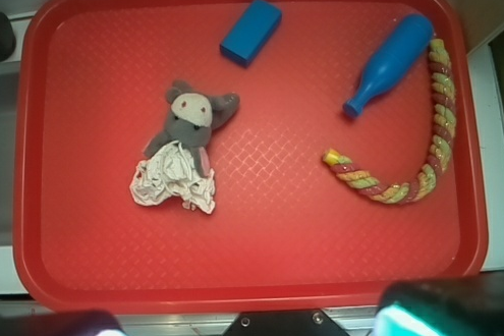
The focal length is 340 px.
The physical width of the blue block comes out to 31 millimeters.
The blue bottle is roughly 32 millimeters across.
Between the plush toy and the blue block, the more distant from the lens is the blue block.
